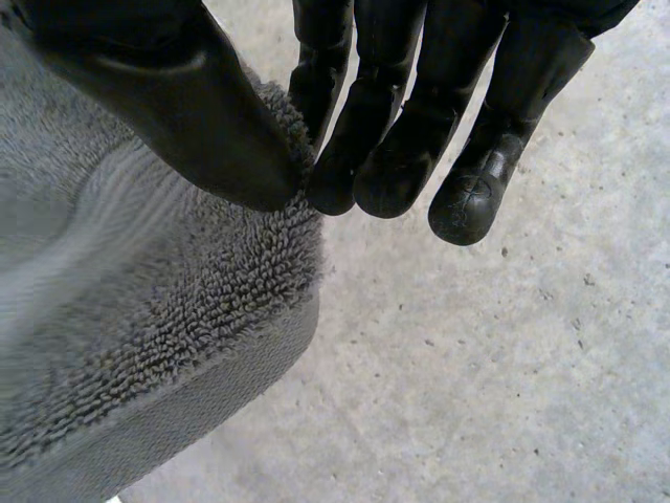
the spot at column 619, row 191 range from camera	51.1 centimetres
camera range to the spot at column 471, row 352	51.6 centimetres
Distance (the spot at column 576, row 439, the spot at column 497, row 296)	19.1 centimetres
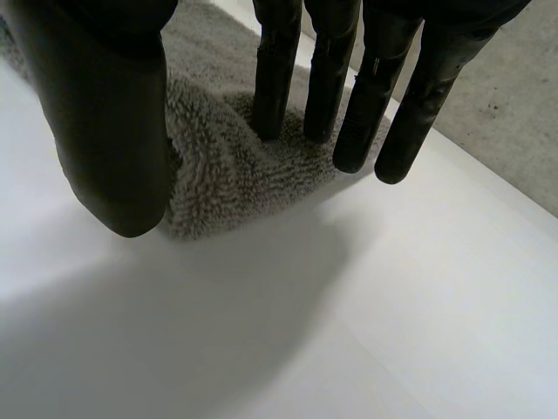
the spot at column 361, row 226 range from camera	18.8 centimetres
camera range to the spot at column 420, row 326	15.8 centimetres
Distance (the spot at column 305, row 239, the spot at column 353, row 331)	4.7 centimetres
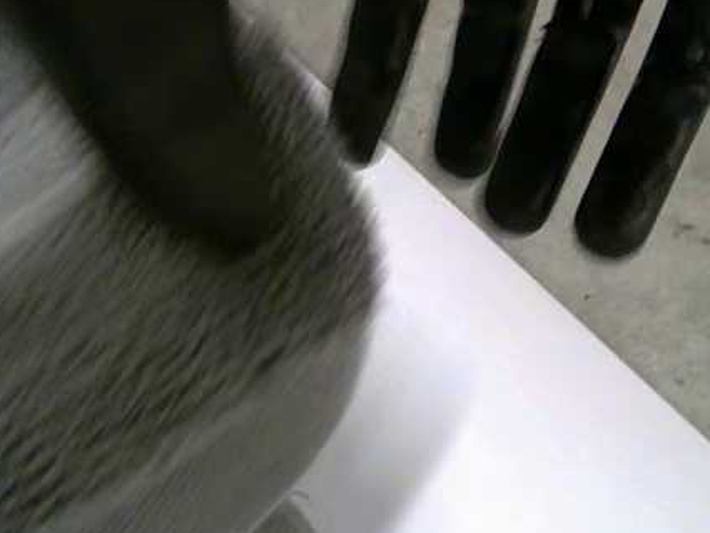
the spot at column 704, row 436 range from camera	49.4 centimetres
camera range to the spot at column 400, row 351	31.0 centimetres
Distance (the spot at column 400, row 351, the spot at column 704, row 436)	32.6 centimetres
